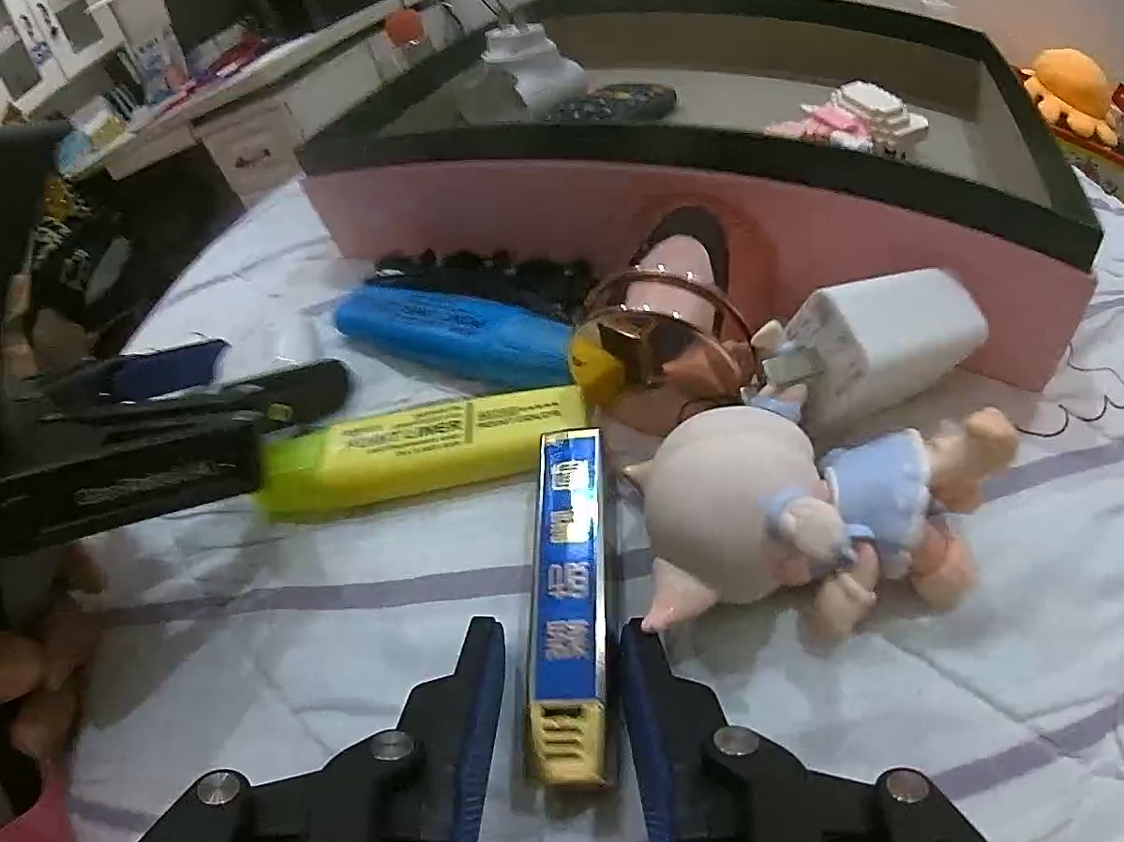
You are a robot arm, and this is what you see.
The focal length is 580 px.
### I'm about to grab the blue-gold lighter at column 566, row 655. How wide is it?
0.6 inches.

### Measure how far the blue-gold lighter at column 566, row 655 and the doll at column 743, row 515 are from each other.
1.7 inches.

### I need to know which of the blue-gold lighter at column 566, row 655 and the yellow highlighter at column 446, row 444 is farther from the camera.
The yellow highlighter.

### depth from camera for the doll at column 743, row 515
4.0 inches.

